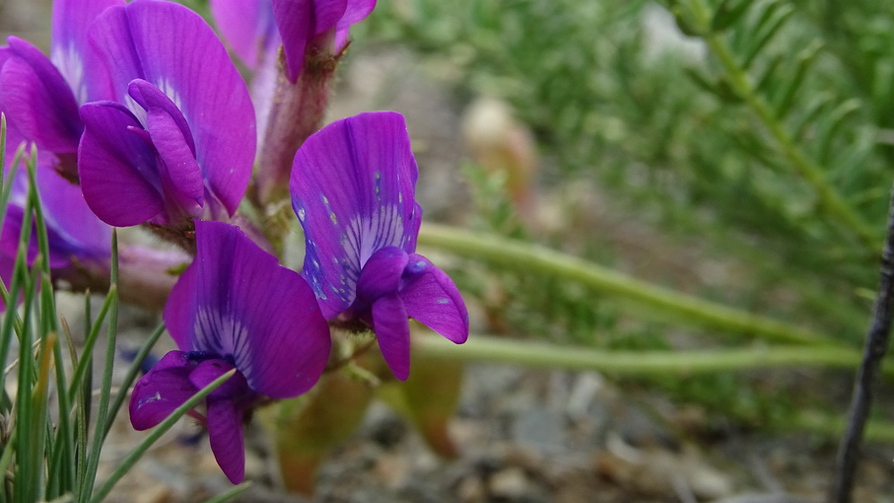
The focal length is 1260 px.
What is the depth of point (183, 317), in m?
0.099
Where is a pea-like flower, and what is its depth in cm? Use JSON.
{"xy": [287, 15], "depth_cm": 10.2}
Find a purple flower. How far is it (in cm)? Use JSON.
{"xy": [371, 234], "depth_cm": 9.6}
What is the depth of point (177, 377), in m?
0.098
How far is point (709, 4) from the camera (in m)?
0.121
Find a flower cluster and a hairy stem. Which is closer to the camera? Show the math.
Flower cluster: pixel (214, 154), depth: about 10.0 cm
Hairy stem: pixel (611, 285), depth: about 13.9 cm
Depths: 10.0 < 13.9
Closer: flower cluster
